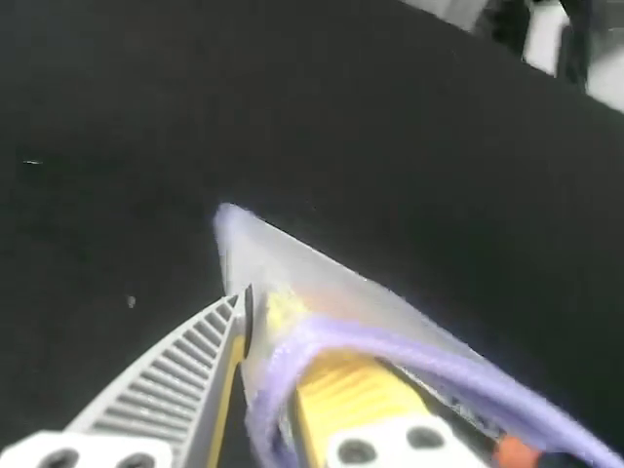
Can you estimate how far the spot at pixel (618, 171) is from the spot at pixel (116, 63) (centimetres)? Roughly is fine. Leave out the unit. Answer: 46
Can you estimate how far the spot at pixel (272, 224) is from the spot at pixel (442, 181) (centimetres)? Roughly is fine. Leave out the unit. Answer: 15
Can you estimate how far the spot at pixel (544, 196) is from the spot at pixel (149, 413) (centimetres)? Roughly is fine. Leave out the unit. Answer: 41
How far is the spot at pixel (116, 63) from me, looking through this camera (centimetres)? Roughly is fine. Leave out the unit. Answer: 35
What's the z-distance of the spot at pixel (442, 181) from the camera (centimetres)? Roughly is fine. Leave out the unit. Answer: 38
